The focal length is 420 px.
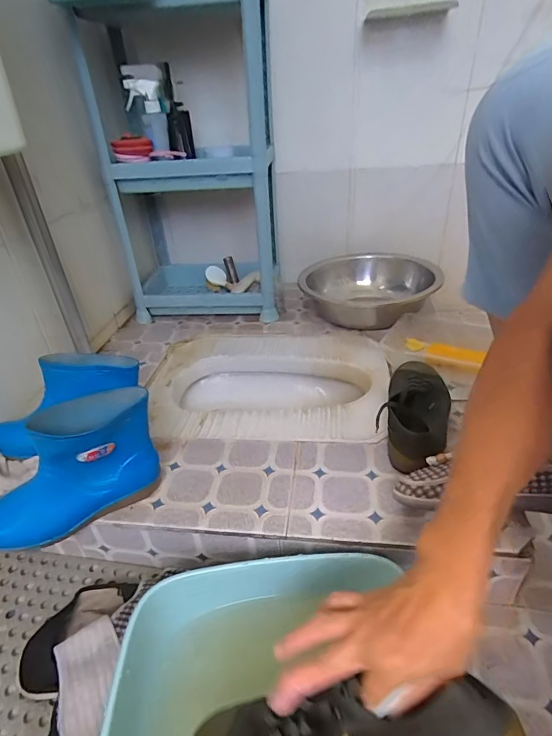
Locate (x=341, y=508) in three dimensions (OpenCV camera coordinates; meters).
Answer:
(0.088, 0.189, 0.553)

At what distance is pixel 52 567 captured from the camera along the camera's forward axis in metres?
0.612

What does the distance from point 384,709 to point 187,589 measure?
235mm

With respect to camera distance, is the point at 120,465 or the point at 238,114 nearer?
the point at 120,465

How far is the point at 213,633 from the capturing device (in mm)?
449

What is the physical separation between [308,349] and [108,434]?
51.6 centimetres

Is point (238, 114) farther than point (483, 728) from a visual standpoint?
Yes

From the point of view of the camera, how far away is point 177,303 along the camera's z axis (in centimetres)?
108.4

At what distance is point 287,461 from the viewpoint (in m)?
0.637

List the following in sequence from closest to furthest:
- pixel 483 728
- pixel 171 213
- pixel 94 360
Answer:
pixel 483 728, pixel 94 360, pixel 171 213

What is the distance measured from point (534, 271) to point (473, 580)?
30.9cm

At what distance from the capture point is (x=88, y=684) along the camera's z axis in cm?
43.3

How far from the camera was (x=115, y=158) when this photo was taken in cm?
97.1

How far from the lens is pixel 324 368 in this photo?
2.970 feet

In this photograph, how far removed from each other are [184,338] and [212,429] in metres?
0.372

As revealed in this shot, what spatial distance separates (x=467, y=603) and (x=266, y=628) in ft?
0.875

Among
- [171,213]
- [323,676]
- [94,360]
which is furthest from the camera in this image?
[171,213]

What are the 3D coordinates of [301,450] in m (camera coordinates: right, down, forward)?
(0.040, 0.131, 0.656)

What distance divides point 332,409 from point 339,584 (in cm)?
31.9

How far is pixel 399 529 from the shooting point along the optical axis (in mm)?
518

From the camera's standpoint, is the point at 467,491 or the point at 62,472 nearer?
the point at 467,491

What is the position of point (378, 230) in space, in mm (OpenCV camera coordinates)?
(300, -398, 1251)

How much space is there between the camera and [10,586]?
1.927ft
